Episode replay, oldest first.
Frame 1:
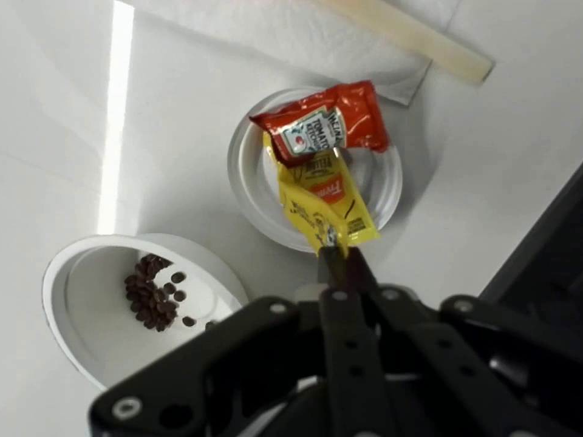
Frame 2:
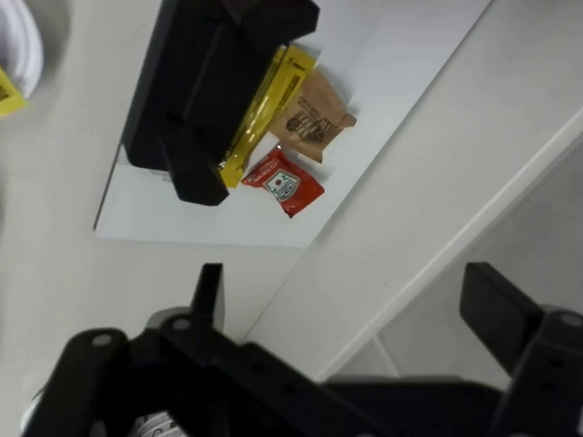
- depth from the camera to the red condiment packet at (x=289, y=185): 34.7 cm.
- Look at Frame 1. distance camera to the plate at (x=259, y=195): 26.1 cm.
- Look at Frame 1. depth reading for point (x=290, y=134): 22.1 cm.
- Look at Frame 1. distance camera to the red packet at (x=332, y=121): 21.4 cm.
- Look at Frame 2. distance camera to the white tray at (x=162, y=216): 32.6 cm.
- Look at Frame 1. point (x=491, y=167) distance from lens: 22.7 cm.
